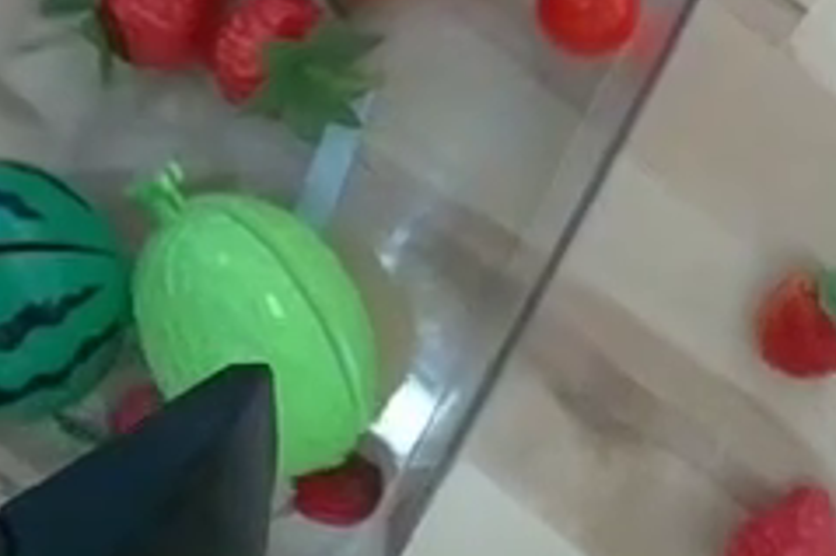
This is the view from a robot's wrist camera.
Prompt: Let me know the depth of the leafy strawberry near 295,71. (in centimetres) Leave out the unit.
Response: 27.9

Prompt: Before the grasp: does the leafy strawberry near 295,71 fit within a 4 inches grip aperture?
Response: Yes

